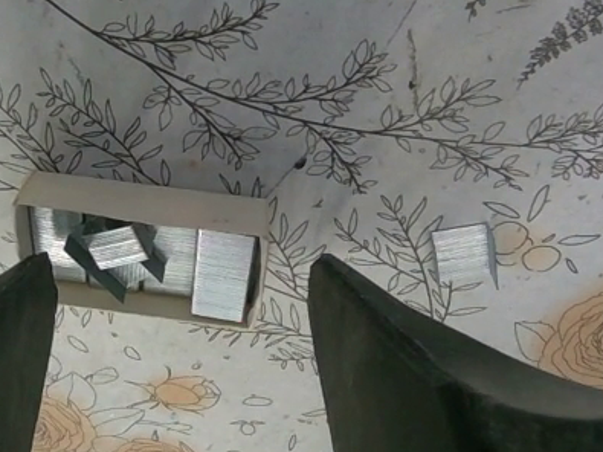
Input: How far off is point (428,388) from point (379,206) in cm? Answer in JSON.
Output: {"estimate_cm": 7.7}
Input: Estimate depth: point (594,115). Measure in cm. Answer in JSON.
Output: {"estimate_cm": 14.1}
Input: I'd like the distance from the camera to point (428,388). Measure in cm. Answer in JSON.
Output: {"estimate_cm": 8.0}
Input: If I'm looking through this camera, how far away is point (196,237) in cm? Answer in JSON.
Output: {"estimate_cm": 13.8}
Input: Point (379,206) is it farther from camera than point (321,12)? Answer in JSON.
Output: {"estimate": true}
